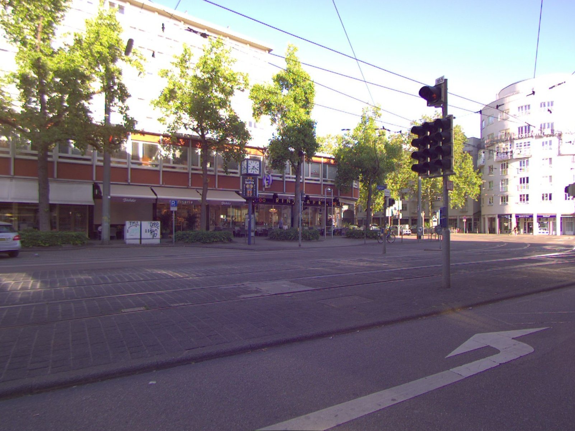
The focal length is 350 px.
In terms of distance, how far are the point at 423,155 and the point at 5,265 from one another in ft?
42.5

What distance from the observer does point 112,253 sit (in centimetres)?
1683

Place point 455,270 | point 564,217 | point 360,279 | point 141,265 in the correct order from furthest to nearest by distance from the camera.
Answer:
1. point 564,217
2. point 141,265
3. point 455,270
4. point 360,279

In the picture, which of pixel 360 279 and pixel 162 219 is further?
pixel 162 219

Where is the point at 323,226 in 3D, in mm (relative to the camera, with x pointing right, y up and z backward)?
(3316, -1005, -32488)

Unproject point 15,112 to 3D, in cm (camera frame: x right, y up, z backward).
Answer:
(-1530, 557, -2003)

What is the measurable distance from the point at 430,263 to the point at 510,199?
59158 millimetres

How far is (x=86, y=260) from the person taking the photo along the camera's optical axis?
1321cm

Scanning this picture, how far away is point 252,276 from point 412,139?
4767 millimetres

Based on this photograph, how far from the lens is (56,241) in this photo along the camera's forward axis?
1888cm

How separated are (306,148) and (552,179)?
50081 mm

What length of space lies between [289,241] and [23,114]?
16.3m

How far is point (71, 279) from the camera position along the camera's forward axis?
7972 mm

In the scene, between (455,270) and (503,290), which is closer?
(503,290)

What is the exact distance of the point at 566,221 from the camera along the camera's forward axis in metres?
59.6

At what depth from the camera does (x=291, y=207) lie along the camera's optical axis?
1156 inches

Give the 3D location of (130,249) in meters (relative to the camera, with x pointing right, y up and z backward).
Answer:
(-8.21, -1.74, -18.60)

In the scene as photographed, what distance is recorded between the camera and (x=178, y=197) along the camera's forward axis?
2596cm

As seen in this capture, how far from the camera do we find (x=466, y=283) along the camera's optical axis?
765 centimetres

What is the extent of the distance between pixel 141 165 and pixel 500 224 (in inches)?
2526

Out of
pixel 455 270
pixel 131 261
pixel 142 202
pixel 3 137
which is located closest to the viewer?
pixel 455 270

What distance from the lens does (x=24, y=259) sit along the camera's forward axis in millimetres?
14129

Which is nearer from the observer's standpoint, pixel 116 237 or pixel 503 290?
pixel 503 290
